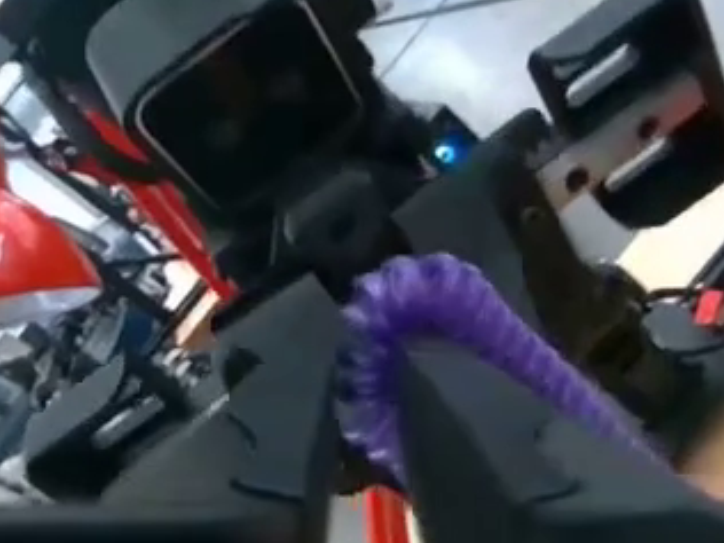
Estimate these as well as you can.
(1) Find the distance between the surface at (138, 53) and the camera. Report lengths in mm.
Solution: 169 millimetres
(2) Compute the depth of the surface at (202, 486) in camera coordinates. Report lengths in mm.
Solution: 60 millimetres
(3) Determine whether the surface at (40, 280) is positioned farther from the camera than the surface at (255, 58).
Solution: yes
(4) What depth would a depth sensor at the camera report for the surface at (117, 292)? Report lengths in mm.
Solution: 1945 millimetres
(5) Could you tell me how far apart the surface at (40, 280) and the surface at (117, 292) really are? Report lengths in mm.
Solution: 1703 millimetres
